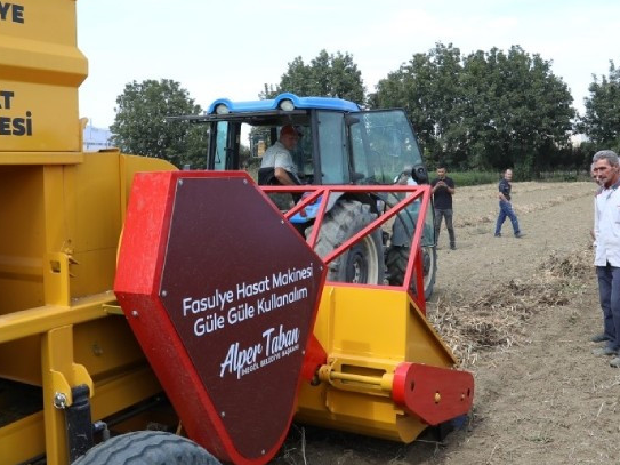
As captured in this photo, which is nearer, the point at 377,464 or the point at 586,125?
the point at 377,464

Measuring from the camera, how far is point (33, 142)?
261 cm

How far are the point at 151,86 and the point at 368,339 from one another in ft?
125

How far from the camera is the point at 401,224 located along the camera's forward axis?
318 inches

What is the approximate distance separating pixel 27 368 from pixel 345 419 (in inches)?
72.4

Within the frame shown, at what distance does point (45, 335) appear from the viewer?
8.44 ft

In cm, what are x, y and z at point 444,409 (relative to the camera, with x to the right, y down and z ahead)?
(74, 98, 417)

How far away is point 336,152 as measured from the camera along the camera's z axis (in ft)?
23.8

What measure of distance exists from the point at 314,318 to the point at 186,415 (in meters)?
0.79

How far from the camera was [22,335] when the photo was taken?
8.04 ft

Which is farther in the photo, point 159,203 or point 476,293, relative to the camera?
point 476,293

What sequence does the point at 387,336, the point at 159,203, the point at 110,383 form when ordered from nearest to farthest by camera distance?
the point at 159,203
the point at 110,383
the point at 387,336

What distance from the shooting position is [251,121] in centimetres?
735

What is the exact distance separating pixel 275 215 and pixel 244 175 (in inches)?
8.7

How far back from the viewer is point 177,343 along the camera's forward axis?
251cm

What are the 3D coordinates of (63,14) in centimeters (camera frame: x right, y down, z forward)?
(-93, -82, 271)

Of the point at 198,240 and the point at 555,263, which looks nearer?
the point at 198,240

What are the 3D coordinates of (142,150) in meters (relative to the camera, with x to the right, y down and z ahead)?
(-8.90, -4.36, 38.51)

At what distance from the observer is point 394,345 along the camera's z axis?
153 inches

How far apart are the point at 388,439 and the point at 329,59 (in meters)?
50.0

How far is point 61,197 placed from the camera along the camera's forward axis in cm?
273

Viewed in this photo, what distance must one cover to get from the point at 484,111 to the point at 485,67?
149 inches

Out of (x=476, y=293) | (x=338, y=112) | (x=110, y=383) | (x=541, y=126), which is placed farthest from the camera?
(x=541, y=126)
